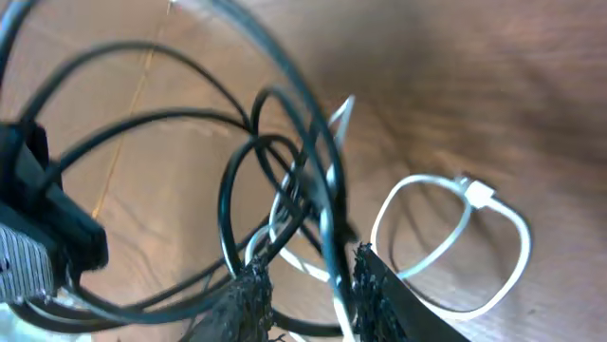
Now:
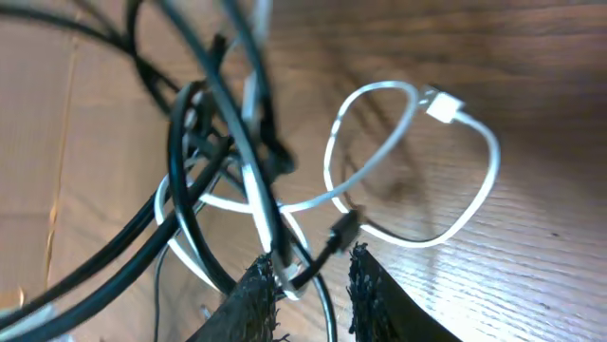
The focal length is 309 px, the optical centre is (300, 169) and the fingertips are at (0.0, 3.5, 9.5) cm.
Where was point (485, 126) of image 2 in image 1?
[516, 215]
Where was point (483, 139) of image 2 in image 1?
[514, 227]
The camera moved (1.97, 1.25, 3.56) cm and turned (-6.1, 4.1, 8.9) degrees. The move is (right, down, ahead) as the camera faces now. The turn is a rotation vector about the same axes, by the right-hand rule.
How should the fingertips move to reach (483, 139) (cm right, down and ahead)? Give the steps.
In image 1: (514, 227)
Lens distortion: small, but there's too little parallax to triangulate reliably
Estimated depth ≈ 16.6 cm
Right of the camera = (x − centre x) × depth / focal length = (483 − 300) × 16.6 / 309 = 9.8 cm
Down from the camera = (y − centre y) × depth / focal length = (139 − 169) × 16.6 / 309 = -1.6 cm
Offset = (right, down, depth) − fingertips = (9.8, -1.6, 16.6) − (0.0, 3.5, 9.5) = (9.8, -5.1, 7.1) cm
Would the fingertips close on that exact spot? no
